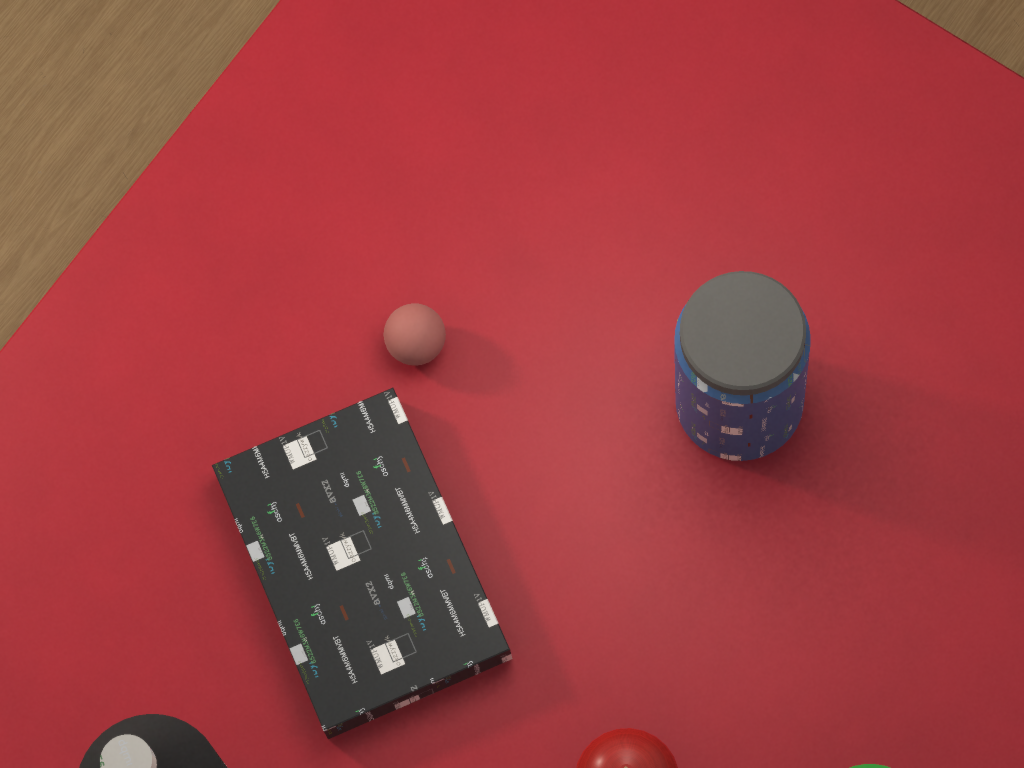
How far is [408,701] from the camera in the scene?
2.067 meters

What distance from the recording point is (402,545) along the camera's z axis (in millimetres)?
2080

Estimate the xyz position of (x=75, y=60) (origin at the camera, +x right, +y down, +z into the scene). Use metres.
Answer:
(-0.462, -0.343, 3.275)

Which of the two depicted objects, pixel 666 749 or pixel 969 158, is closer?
pixel 666 749

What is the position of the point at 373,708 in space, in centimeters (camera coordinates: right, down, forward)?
(-9.2, 21.5, 204.6)

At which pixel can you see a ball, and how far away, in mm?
[414, 334], 2113 mm

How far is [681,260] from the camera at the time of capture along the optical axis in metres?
2.164

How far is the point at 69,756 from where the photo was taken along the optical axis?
6.812ft

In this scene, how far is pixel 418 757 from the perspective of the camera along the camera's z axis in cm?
206.3

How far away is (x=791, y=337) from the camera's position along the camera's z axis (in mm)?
1981

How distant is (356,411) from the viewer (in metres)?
2.112

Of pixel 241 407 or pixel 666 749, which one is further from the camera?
pixel 241 407

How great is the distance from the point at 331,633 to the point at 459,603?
3.45 inches

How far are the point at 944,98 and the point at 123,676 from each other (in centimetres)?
70.3

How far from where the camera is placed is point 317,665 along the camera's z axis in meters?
2.057

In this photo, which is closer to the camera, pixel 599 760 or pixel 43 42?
pixel 599 760

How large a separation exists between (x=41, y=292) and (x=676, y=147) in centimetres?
117.3

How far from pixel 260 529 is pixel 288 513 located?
22mm

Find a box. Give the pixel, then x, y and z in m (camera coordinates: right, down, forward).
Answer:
(361,563), at (-0.101, 0.121, 2.077)
